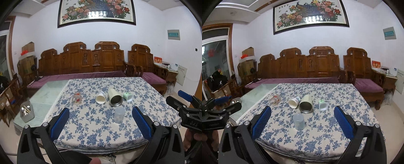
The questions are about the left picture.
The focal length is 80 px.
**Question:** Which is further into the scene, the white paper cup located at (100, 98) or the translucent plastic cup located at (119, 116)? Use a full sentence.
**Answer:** Of the two, the white paper cup located at (100, 98) and the translucent plastic cup located at (119, 116), the farther is the white paper cup.

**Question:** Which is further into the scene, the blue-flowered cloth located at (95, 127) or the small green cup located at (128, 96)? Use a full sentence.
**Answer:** Of the two, the blue-flowered cloth located at (95, 127) and the small green cup located at (128, 96), the farther is the small green cup.

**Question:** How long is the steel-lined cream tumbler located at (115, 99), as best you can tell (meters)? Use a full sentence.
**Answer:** From one end to the other, the steel-lined cream tumbler located at (115, 99) is roughly 0.126 m.

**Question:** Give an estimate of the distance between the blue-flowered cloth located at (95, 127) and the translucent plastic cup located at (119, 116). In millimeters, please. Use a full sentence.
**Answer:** The blue-flowered cloth located at (95, 127) and the translucent plastic cup located at (119, 116) sit about 135 mm from each other.

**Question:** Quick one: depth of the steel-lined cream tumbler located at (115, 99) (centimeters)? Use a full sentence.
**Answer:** The steel-lined cream tumbler located at (115, 99) is at a depth of 54.0 cm.

